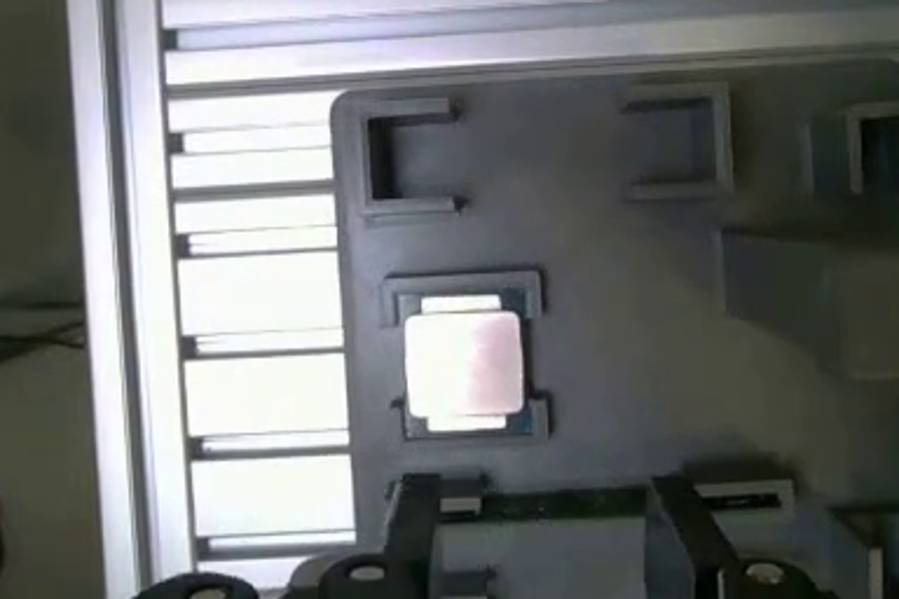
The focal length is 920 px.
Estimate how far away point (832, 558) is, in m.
0.339
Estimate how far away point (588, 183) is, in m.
0.342
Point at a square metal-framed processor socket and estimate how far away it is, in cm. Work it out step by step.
Location: (464, 359)
Opposite edges: (462, 313), (467, 430)
Size in the image = sqrt((467 - 462)^2 + (430 - 313)^2) = 117 px
Physical size: about 4.2 cm
Distance from the camera = focal length * physical size / size in the image = 920 * 4.2 / 117 = 33.0 cm
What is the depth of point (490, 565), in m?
0.345
